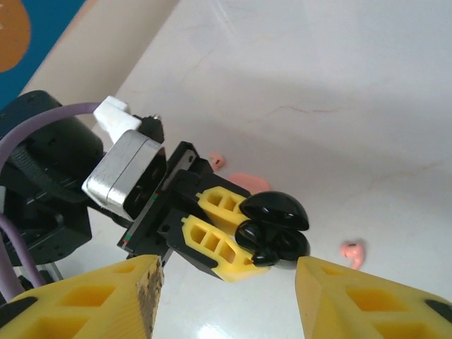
Q: Would a robot that picked up the pink earbud and carried it to the open case at (277, 212) need to move it farther from the camera or closer to the camera?
A: closer
Q: Which horizontal way, in image terms, does the open case at (277, 212) need to be moved to align with the gripper?
A: left
Q: As the image shows it, is the pink earbud left or right of the open case at (277, 212)?
A: right
